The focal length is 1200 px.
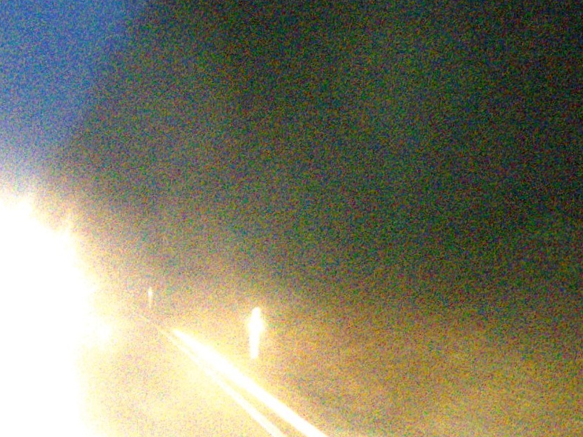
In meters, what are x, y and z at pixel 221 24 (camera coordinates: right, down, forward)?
(-2.32, -6.07, 39.49)

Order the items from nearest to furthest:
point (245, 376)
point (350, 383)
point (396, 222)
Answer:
1. point (350, 383)
2. point (245, 376)
3. point (396, 222)

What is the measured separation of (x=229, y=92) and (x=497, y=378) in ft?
89.7

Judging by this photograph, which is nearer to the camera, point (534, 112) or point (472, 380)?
point (472, 380)

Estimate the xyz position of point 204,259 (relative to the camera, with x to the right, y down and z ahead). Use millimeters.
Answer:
(-3984, 1794, 55239)

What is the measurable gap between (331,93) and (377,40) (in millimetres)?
10229

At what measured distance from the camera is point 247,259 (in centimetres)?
4651

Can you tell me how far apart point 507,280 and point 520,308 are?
8.22ft

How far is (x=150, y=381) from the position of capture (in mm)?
17827

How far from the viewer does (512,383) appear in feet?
39.7

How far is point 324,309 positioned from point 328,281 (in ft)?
9.99

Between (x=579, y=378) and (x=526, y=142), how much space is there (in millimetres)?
7576

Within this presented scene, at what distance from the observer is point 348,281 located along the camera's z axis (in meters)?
31.4

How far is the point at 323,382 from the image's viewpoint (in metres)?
17.8

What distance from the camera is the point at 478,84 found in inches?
761

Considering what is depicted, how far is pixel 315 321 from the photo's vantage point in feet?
92.6

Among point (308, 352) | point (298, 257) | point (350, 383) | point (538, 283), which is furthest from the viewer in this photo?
point (298, 257)

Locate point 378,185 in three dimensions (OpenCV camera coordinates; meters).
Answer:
(2.15, -0.77, 30.34)

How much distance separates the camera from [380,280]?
2911cm

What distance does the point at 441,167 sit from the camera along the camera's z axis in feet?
79.3

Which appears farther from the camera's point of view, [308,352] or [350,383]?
[308,352]

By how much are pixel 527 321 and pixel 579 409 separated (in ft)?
14.8

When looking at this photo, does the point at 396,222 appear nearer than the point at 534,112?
No
